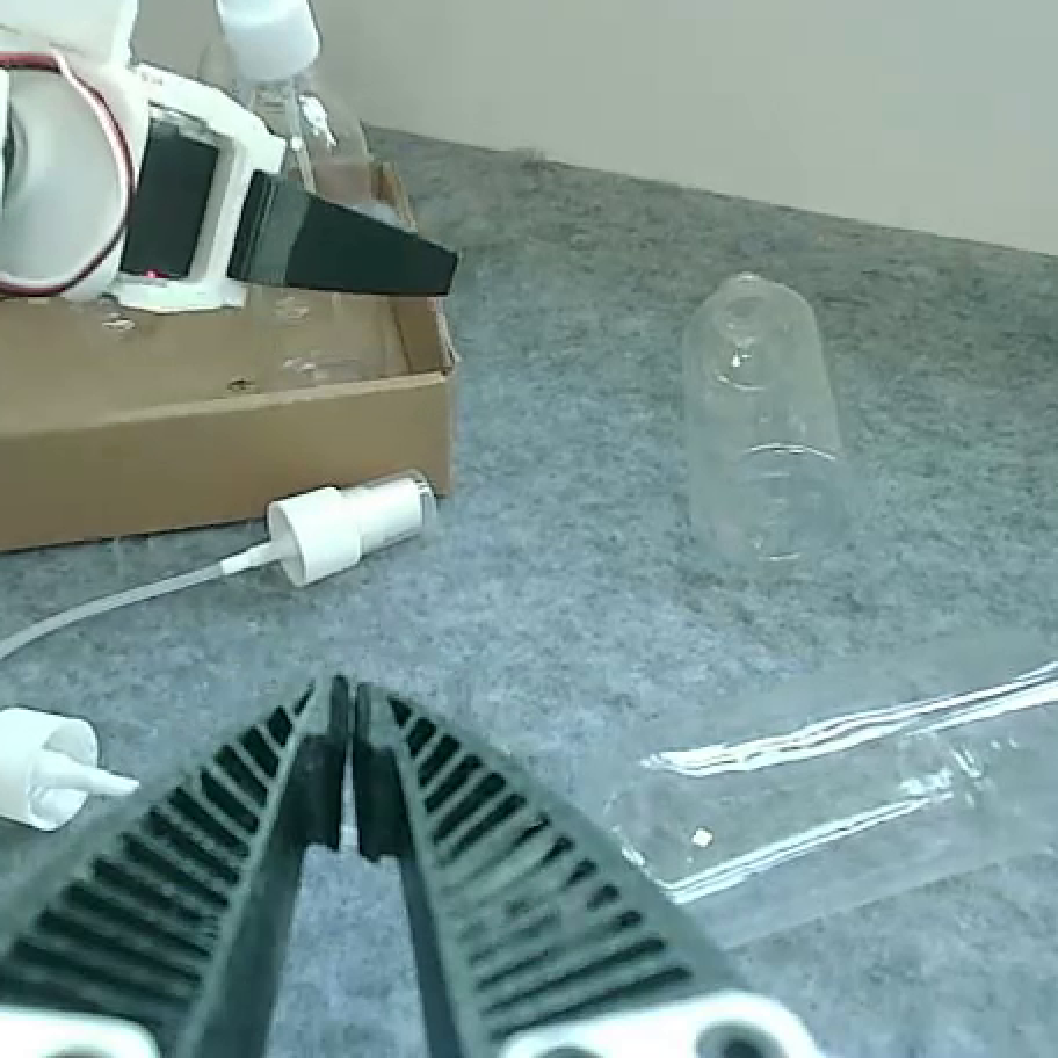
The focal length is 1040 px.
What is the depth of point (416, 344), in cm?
32.7
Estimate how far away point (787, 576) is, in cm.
27.0
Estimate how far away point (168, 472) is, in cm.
27.6
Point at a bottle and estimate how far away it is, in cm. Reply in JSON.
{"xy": [766, 467], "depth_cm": 29.8}
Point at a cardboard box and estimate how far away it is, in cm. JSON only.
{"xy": [112, 421], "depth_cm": 26.2}
